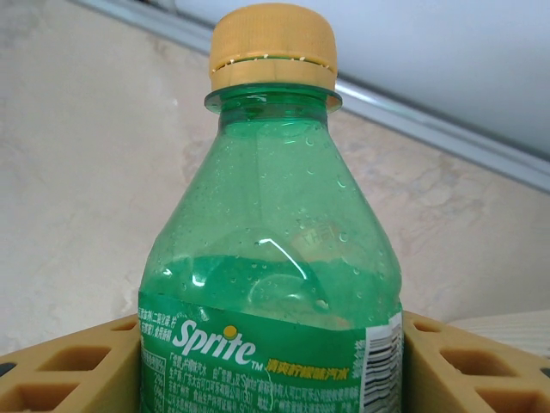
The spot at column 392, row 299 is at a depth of 7 centimeters.
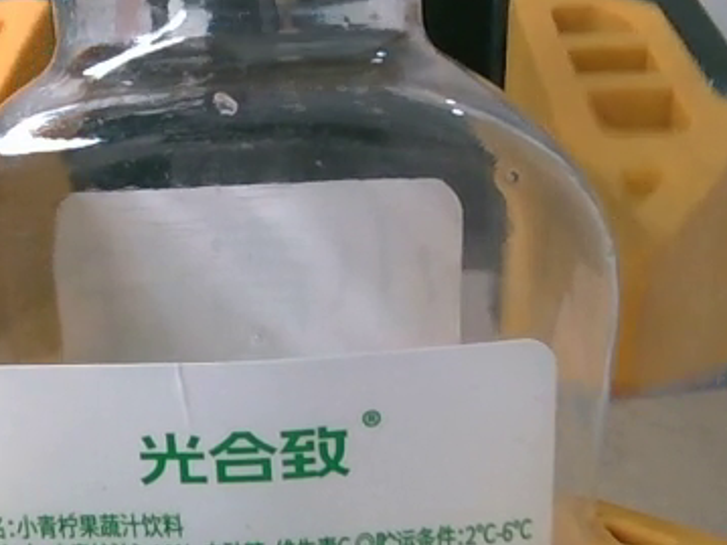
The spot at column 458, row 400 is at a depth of 7 centimeters.
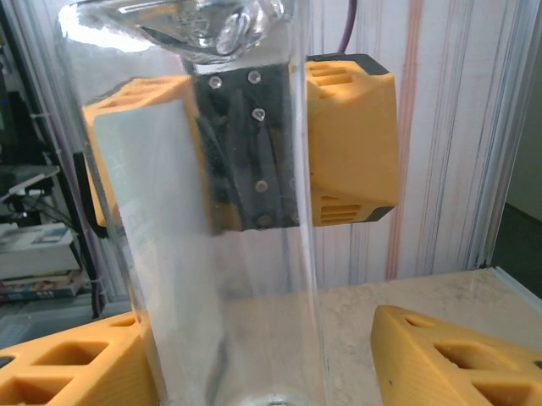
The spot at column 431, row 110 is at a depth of 76 centimeters.
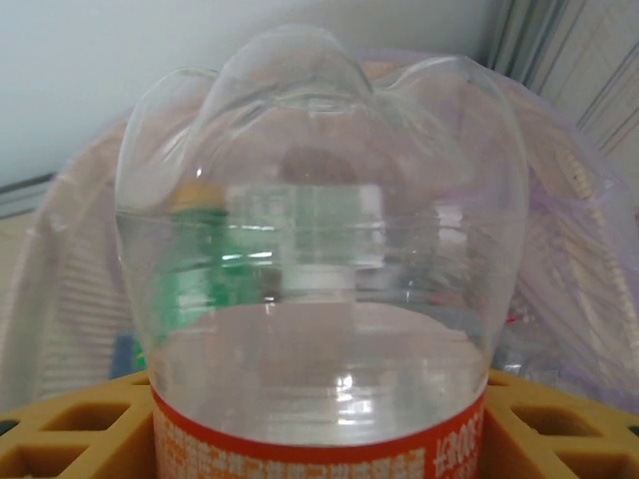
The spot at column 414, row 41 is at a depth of 52 centimeters.
